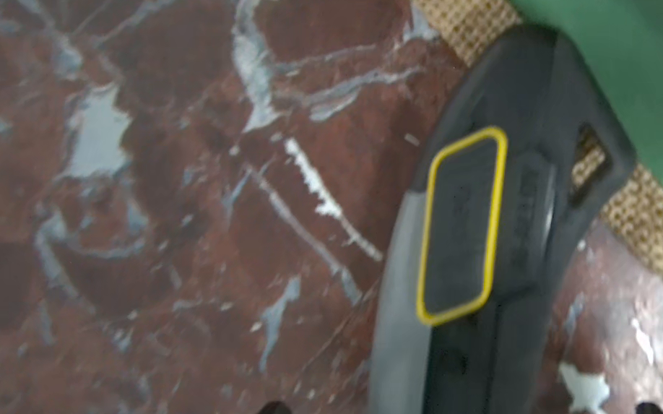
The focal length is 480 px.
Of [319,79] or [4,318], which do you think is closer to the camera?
[319,79]

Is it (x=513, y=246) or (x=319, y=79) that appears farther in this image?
(x=319, y=79)

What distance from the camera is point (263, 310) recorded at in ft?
0.400

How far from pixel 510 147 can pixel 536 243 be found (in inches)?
0.64

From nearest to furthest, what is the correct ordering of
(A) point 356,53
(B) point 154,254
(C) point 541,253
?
(C) point 541,253
(A) point 356,53
(B) point 154,254

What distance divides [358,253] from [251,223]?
0.025 metres

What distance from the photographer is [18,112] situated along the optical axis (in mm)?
135

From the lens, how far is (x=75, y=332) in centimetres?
13.8

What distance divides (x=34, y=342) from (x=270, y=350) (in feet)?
0.186

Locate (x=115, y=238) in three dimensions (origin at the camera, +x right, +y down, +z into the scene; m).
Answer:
(-0.047, 0.006, 0.132)

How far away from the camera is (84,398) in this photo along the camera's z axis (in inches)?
5.46

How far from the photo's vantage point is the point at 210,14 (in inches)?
4.65

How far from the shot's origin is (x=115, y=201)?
0.130 meters

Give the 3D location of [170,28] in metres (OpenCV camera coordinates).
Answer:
(-0.034, -0.039, 0.121)

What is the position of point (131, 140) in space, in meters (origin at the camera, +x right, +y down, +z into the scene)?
(-0.043, -0.015, 0.128)

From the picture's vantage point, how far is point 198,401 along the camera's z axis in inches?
5.10

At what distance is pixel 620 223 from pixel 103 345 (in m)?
0.121

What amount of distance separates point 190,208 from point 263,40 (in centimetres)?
4.0

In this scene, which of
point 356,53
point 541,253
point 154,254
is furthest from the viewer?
point 154,254

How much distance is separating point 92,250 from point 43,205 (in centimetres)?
1.5

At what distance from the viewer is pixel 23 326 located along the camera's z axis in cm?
14.1

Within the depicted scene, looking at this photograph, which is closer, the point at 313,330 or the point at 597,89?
the point at 597,89

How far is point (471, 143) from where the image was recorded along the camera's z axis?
83 mm
